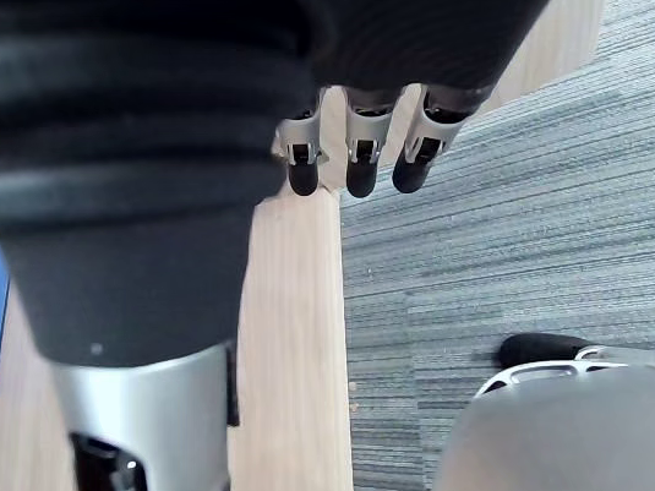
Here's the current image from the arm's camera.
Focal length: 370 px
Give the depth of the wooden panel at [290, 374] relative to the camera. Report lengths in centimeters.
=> approx. 64.2 centimeters
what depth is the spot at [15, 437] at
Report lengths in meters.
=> approx. 0.307 meters
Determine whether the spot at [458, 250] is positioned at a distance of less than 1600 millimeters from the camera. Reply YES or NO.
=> YES
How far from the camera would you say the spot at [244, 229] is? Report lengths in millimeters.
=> approx. 67 millimeters
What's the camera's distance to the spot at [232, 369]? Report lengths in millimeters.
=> approx. 72 millimeters
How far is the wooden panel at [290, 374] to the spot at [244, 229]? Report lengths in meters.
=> approx. 0.623 meters
